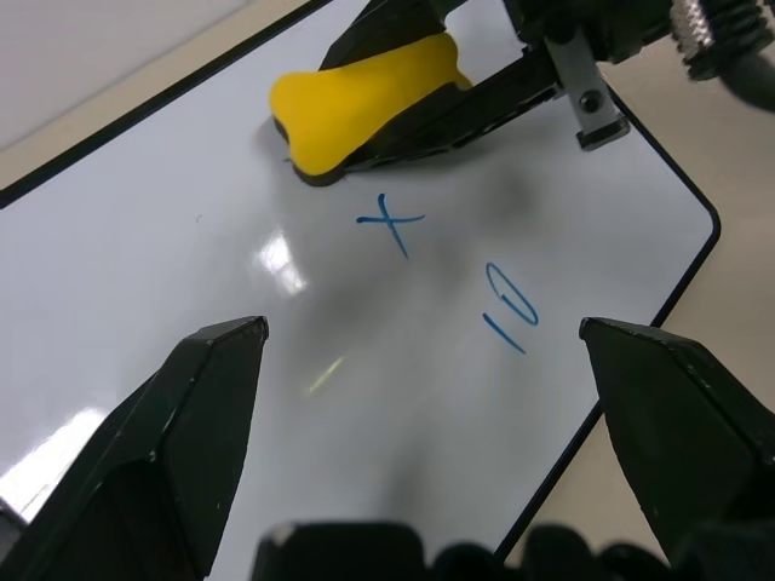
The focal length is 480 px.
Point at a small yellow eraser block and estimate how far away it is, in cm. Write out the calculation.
Location: (329, 111)
Edges: (285, 132), (456, 63)
Apparent size = sqrt((456 - 285)**2 + (132 - 63)**2) = 184 px
Physical size ~ 6.6 cm
Distance from the camera = focal length * physical size / apparent size = 480 * 6.6 / 184 = 17.2 cm
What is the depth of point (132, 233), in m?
0.160
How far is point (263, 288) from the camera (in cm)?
16.7
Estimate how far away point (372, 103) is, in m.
0.165
